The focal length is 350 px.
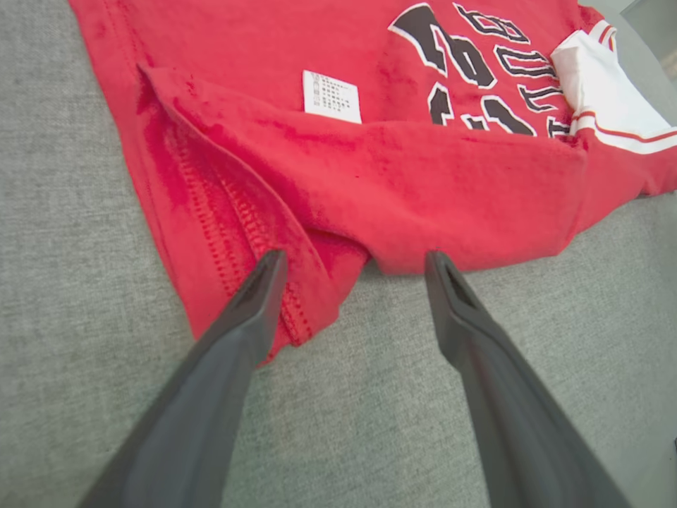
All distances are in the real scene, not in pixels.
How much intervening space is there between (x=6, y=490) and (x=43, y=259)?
0.06m

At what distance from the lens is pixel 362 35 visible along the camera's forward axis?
169 millimetres

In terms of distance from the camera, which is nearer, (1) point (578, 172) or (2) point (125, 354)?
(2) point (125, 354)

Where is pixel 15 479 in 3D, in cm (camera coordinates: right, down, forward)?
(-8.2, 5.7, 8.4)

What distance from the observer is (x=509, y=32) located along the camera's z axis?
0.786 ft

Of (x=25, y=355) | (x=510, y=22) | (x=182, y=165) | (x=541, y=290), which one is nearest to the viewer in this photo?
(x=25, y=355)

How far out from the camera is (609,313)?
0.655 ft

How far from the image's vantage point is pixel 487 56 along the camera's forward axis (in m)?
0.21

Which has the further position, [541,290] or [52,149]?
[541,290]

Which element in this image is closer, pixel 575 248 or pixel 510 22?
pixel 575 248

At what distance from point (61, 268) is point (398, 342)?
114 mm

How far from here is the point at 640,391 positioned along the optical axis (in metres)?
0.20

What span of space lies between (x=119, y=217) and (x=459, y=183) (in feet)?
0.41

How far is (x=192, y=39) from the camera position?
13.1 cm

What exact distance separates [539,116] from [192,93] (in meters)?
0.21

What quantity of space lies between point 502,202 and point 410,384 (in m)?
0.09

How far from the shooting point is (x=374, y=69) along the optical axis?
0.540 feet

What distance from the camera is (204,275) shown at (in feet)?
0.36

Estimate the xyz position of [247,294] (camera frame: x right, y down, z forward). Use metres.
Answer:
(-0.022, 0.010, 0.086)

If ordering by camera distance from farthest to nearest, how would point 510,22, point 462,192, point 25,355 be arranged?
1. point 510,22
2. point 462,192
3. point 25,355

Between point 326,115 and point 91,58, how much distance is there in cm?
8.6

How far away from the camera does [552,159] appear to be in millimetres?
148

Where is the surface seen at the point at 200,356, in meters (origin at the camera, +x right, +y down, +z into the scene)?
(-0.028, 0.021, 0.070)
